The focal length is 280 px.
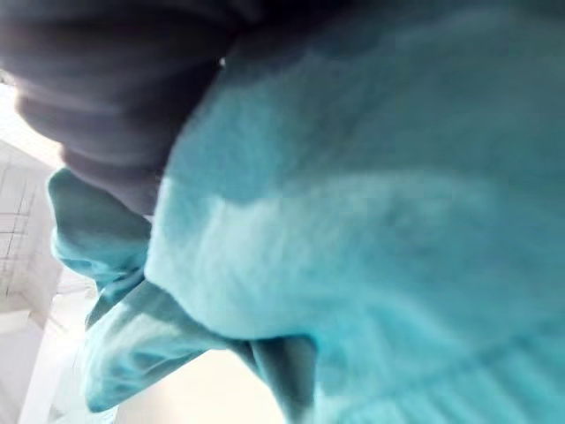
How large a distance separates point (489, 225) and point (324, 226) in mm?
24

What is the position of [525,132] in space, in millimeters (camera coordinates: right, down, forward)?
(35, -13, 38)

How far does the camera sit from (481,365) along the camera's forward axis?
46mm

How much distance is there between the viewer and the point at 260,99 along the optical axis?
52 mm

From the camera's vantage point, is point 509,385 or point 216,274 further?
point 216,274

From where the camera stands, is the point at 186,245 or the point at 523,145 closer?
the point at 523,145

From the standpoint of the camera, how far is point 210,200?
0.06 meters

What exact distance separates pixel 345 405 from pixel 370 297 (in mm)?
30

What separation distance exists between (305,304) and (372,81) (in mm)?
44

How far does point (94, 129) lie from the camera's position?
0.199 ft

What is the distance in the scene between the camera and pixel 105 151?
66mm

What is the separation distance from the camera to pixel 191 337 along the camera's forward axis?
84mm

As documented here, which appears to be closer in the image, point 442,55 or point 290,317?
point 442,55

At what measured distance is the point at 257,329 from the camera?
2.76 inches

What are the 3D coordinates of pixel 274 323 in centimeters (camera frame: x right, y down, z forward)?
(0.1, 2.4, 6.7)

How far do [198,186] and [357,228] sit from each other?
0.120ft

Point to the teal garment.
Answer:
[353,222]

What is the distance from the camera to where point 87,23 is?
4.2 centimetres
